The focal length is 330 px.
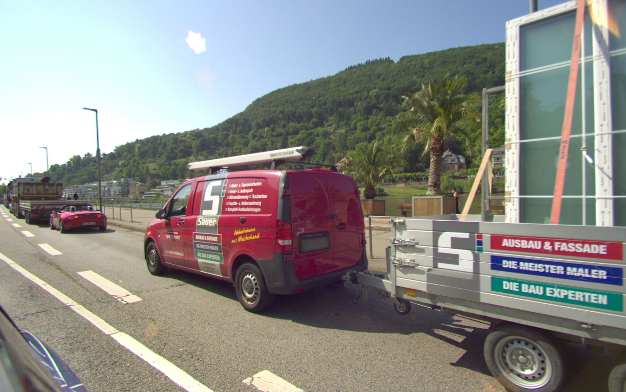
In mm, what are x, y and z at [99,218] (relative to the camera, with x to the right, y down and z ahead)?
(-9451, 1034, 14726)

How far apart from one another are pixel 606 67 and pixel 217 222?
14.9 ft

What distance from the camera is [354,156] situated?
59.6 ft

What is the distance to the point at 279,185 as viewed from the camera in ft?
13.1

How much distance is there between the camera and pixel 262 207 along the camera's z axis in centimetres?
411

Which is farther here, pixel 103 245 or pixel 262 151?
pixel 103 245

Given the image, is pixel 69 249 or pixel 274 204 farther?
pixel 69 249

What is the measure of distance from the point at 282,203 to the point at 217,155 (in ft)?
6.63

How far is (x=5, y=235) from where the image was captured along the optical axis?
13627 mm

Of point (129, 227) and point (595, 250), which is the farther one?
point (129, 227)

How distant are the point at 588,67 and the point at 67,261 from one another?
387 inches

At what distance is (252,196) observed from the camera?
14.1 ft

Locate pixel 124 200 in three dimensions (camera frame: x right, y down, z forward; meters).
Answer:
(-19.00, 0.59, 33.64)

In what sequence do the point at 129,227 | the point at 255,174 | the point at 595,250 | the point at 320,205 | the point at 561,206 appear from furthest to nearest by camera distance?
the point at 129,227 > the point at 255,174 > the point at 320,205 > the point at 561,206 > the point at 595,250

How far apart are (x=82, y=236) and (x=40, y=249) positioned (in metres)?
3.43

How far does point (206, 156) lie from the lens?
530 centimetres

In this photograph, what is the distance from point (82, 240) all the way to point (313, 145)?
11433 mm

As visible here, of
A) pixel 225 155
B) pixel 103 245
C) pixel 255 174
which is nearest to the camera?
pixel 255 174

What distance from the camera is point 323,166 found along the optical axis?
4.13m

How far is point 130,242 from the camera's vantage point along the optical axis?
435 inches

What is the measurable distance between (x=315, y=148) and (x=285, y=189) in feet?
1.94

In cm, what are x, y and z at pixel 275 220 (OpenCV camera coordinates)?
(-38, 30, 389)

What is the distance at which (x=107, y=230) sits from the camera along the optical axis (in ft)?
50.5
